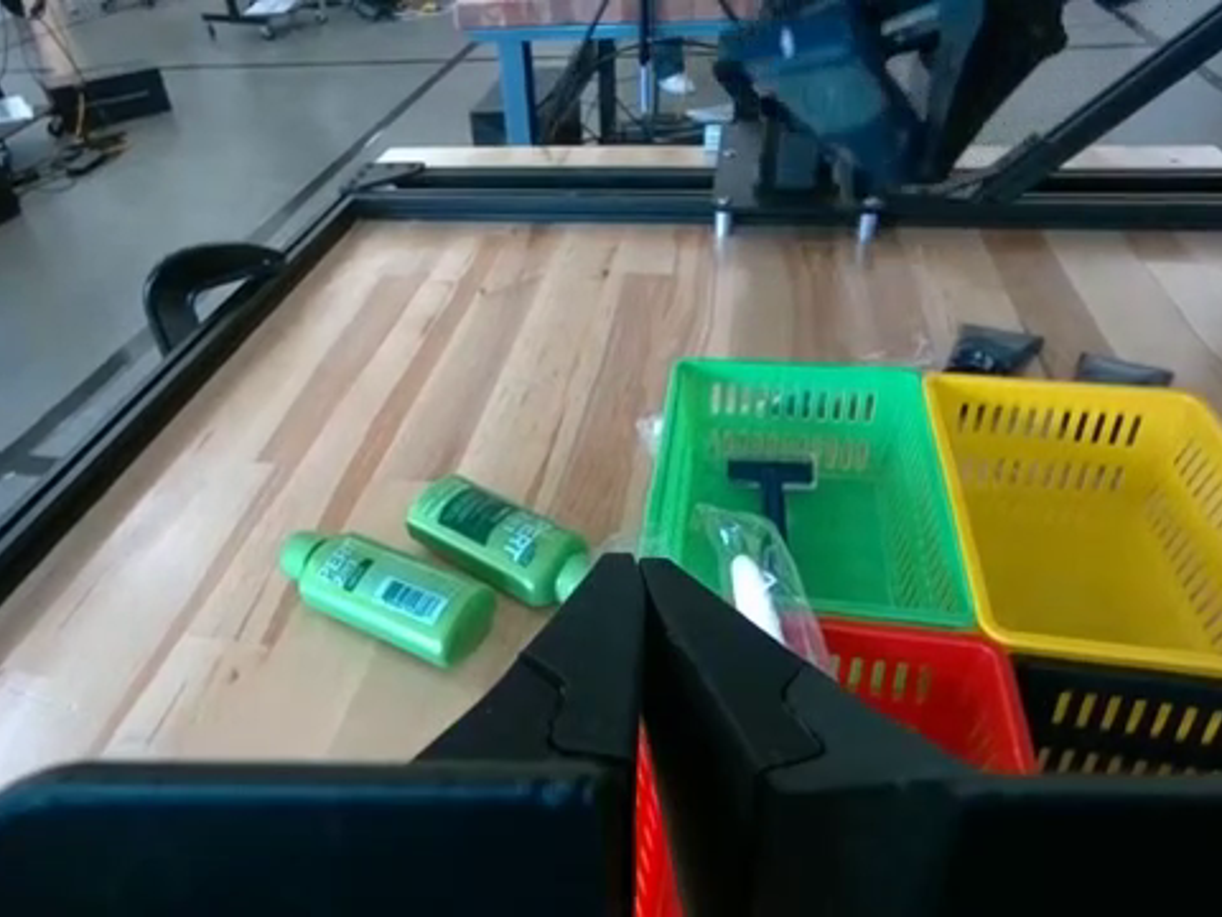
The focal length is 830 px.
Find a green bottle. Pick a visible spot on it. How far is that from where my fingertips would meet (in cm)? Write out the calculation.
Where the fingertips would meet: pixel (636, 609), depth: about 11.0 cm
Green bottle: pixel (370, 587), depth: about 33.9 cm
Ahead = object depth - fingertip depth = 33.9 - 11.0 = 22.9 cm
Right of the fingertips: about -8.8 cm
Down from the fingertips: about 3.1 cm
Distance = sqrt(ahead^2 + right^2 + down^2) = sqrt(22.9^2 + (-8.8)^2 + 3.1^2) = 24.7 cm
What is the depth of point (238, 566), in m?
0.389
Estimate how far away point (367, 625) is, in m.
0.337
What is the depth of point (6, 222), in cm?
327.7
